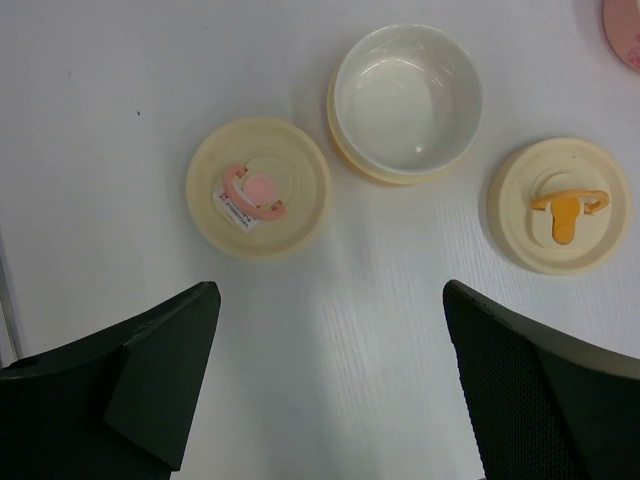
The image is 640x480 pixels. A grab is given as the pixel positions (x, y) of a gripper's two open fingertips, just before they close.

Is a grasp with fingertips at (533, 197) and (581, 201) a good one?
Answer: No

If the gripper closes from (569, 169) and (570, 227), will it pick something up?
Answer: Yes

